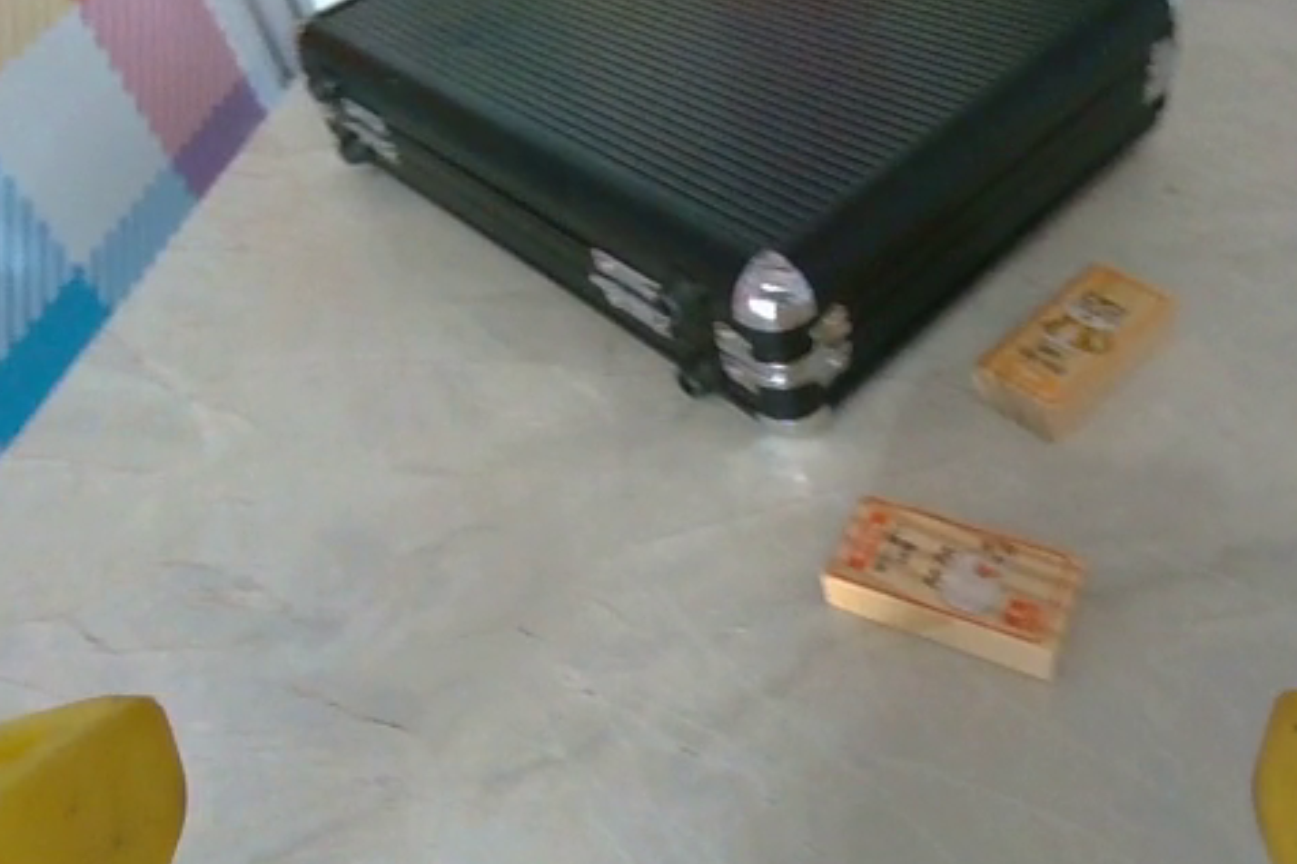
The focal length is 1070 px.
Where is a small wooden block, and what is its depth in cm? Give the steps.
Position in the image: (979, 592)
Endpoints: (839, 544), (1067, 620)
Size in the image = √((1067 - 839)² + (620 - 544)²) = 240 px
Physical size ≈ 5.8 cm
Distance = focal length · physical size / size in the image = 1070 · 5.8 / 240 = 25.9 cm
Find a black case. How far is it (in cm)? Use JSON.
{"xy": [761, 115], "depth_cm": 33.6}
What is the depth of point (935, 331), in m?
0.35
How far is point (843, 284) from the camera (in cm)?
29.1
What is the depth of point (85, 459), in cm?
37.7
